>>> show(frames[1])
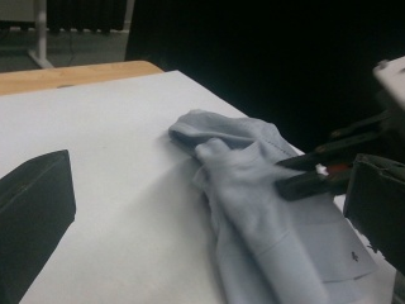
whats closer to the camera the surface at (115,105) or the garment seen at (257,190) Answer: garment seen at (257,190)
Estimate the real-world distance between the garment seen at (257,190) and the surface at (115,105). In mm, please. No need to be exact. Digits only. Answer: 272
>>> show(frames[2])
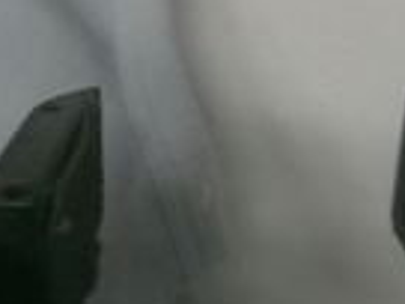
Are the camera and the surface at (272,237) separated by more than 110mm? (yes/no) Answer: Yes
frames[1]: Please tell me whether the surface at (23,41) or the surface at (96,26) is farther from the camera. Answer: surface at (96,26)
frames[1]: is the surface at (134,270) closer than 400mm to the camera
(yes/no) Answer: Yes
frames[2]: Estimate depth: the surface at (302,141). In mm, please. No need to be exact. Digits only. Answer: 171
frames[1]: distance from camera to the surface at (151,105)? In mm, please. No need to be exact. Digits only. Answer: 458
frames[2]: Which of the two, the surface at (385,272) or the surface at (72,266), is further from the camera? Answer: surface at (385,272)
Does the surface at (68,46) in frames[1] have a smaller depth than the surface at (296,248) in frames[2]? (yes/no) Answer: No
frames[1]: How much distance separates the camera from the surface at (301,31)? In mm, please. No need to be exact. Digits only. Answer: 751
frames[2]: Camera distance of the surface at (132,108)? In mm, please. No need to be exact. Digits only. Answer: 157
